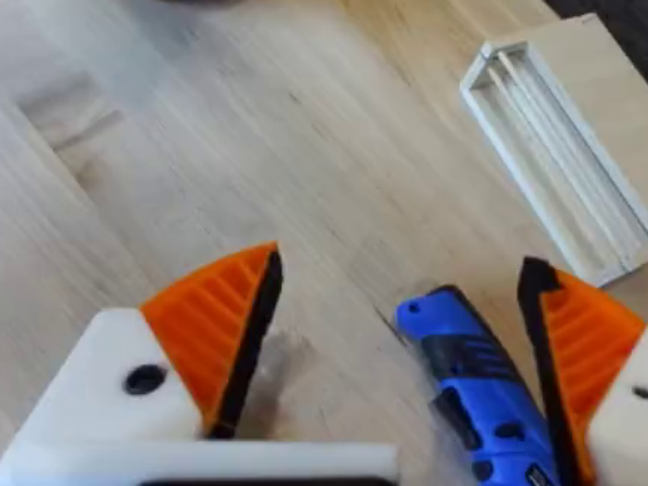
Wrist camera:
**Which of the spot at pixel (448,341) and the spot at pixel (304,145) is at the front, depth-wise?
Options: the spot at pixel (448,341) | the spot at pixel (304,145)**
the spot at pixel (448,341)

**Give me the depth of the blue pen-shaped screwdriver at pixel (485,409).
Options: 11.3 in | 7.7 in | 5.3 in**
11.3 in

**Which would the camera see as farther away: the spot at pixel (467,335) or the spot at pixel (384,82)?
Options: the spot at pixel (384,82) | the spot at pixel (467,335)**
the spot at pixel (384,82)

**How far does the blue pen-shaped screwdriver at pixel (485,409) sit from the spot at pixel (448,341)?
Options: 1.6 in | 3.1 in | 5.9 in | 11.2 in**
1.6 in

**Tell me the distance between the camera and the spot at pixel (233,85).
Options: 15.1 in | 33.0 in**
15.1 in

**Depth estimate for the spot at pixel (334,203), please.
Options: 30.5 in | 14.2 in**
14.2 in

**Can you tell if the spot at pixel (140,329) is more than 2.3 in away from the camera?
Options: Yes | No**
Yes

**The spot at pixel (233,85) and the spot at pixel (384,82): distance?
Options: 6.6 in | 10.2 in | 15.6 in | 4.3 in**
4.3 in

